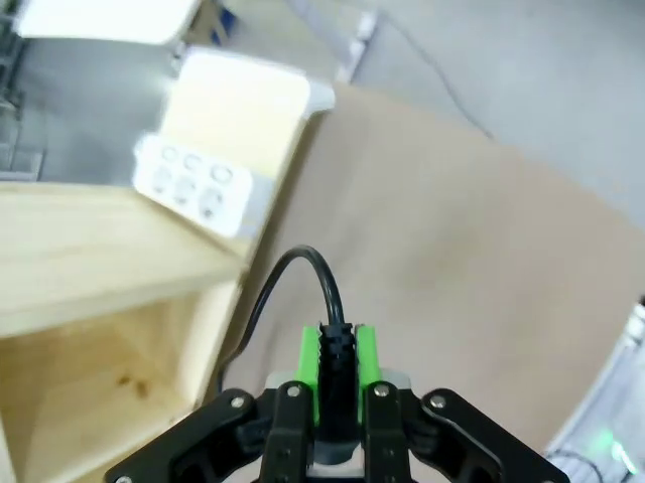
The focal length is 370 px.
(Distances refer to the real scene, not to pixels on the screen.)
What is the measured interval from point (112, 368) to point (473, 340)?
436 millimetres

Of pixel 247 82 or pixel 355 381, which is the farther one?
pixel 247 82

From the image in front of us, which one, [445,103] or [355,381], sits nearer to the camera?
[355,381]

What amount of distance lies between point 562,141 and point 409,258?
1.09 m

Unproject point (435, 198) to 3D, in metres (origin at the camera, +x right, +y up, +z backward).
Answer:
(0.115, 0.054, -0.359)

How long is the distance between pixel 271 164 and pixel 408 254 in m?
0.17

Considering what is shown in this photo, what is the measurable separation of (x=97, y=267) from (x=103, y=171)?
2.22 metres

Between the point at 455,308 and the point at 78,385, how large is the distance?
43.9 centimetres

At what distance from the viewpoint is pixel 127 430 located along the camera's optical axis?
0.33 m

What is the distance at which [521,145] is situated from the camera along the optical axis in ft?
3.67

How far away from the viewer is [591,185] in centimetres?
102.7

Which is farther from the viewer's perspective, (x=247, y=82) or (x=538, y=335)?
(x=247, y=82)

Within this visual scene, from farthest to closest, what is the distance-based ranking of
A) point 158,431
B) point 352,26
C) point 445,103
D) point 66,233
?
point 352,26
point 445,103
point 158,431
point 66,233

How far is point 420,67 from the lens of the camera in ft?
3.98

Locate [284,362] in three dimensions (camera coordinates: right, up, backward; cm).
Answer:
(-4.8, -13.8, -43.7)

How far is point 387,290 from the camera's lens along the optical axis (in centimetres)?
38.4

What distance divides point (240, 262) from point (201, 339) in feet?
0.36

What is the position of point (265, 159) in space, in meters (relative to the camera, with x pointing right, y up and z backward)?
(-0.062, 0.099, -0.380)

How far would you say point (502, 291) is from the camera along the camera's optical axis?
13.29 inches

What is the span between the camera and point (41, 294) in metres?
0.18

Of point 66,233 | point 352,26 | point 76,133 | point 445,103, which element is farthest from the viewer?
point 76,133

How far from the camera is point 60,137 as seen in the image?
2.25 metres

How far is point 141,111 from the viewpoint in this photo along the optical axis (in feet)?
6.00
